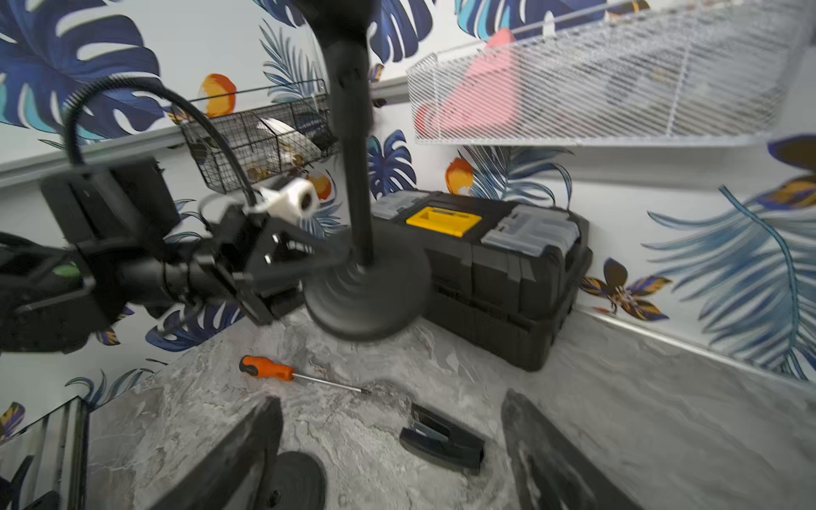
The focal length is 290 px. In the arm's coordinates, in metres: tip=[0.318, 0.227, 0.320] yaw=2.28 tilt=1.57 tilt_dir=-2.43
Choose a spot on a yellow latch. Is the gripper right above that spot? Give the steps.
Yellow latch: pixel (449, 222)
Going straight down, the gripper lands: below the picture
Offset right in the picture ≈ 0.072 m
Offset up in the picture ≈ 0.408 m
Picture right, in the arm's axes = (cos(yaw), sin(yaw)) = (cos(2.28), sin(2.28)) = (-0.651, 0.759)
Picture up, in the arm's axes = (-sin(yaw), cos(yaw)) = (-0.759, -0.651)
Move = offset right × picture right + offset up × picture up = 0.072 × (-0.651, 0.759) + 0.408 × (-0.759, -0.651) = (-0.357, -0.211) m
New position = tip + move = (0.318, 0.227) + (-0.357, -0.211) = (-0.039, 0.016) m
Distance to move = √((-0.357)² + (-0.211)²) = 0.415 m
Lined up (within 0.02 m)? 0.415 ≥ 0.02, so no
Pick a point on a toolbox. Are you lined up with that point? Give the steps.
Toolbox: pixel (508, 252)
Going straight down, the gripper lands: below the picture
Offset right in the picture ≈ 0.135 m
Offset up in the picture ≈ 0.286 m
Picture right, in the arm's axes = (cos(yaw), sin(yaw)) = (cos(2.28), sin(2.28)) = (-0.651, 0.759)
Picture up, in the arm's axes = (-sin(yaw), cos(yaw)) = (-0.759, -0.651)
Move = offset right × picture right + offset up × picture up = 0.135 × (-0.651, 0.759) + 0.286 × (-0.759, -0.651) = (-0.305, -0.084) m
New position = tip + move = (0.318, 0.227) + (-0.305, -0.084) = (0.013, 0.143) m
Distance to move = √((-0.305)² + (-0.084)²) = 0.316 m
Lined up (within 0.02 m)? 0.316 ≥ 0.02, so no
